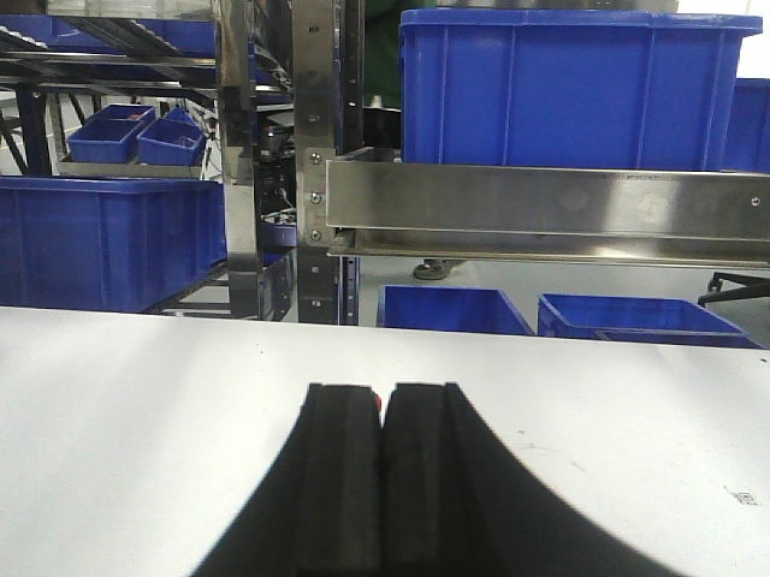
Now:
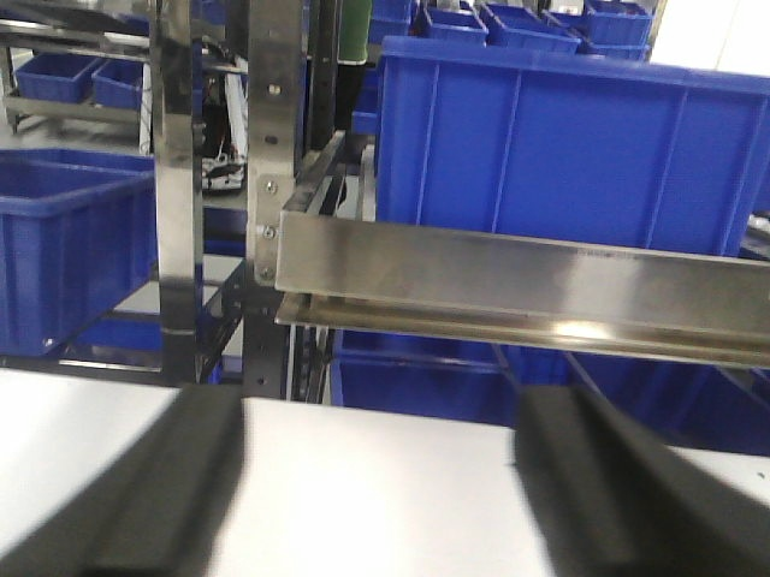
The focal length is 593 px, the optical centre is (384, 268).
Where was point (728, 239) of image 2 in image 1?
[707, 159]
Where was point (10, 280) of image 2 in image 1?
[104, 252]
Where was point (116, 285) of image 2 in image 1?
[184, 272]
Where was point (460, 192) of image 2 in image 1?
[473, 134]
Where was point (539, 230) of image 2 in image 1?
[543, 162]
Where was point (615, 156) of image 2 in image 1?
[601, 93]
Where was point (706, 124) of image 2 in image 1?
[676, 59]
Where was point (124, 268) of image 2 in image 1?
[191, 259]
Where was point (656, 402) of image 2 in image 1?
hidden
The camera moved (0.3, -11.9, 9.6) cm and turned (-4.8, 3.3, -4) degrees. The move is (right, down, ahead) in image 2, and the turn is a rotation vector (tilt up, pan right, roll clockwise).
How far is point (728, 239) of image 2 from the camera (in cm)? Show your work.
In image 1: (707, 159)
Lens distortion: small
Without the rotation = (707, 159) rotated by (4.8, -3.3, 4) degrees = (677, 132)
Disparity in y = 132 - 239 = -107 px
Pixels from centre = 132 - 268 = -136 px
Depth = (focal length × move down - pixels from centre × move ahead) / disparity = (593 × (-11.9) - (-136) × 9.6) / (-107) = (-7056.7 - (-1305.6)) / (-107) = -5751.1 / (-107) = 53.7 cm
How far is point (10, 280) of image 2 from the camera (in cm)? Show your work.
In image 1: (104, 252)
Lens distortion: small
Without the rotation = (104, 252) rotated by (4.8, -3.3, 4) degrees = (62, 179)
Disparity in y = 179 - 280 = -101 px
Pixels from centre = 179 - 268 = -89 px
Depth = (focal length × move down - pixels from centre × move ahead) / disparity = (593 × (-11.9) - (-89) × 9.6) / (-101) = (-7056.7 - (-854.4)) / (-101) = -6202.3 / (-101) = 61.4 cm
